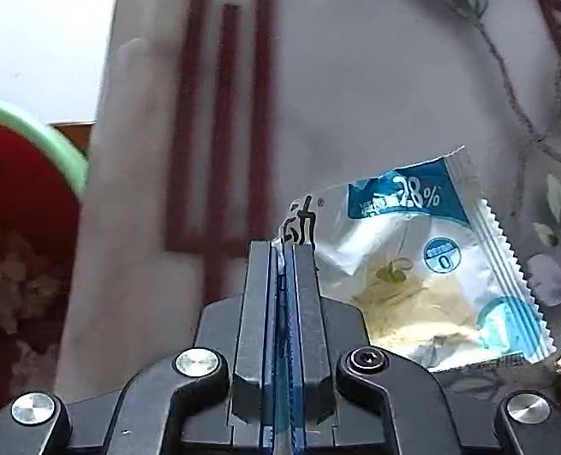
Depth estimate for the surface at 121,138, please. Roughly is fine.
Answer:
approx. 22 centimeters
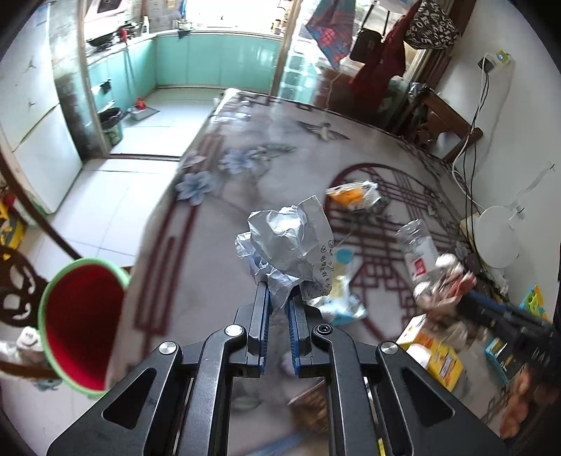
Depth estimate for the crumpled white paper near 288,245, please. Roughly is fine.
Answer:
approx. 10 centimeters
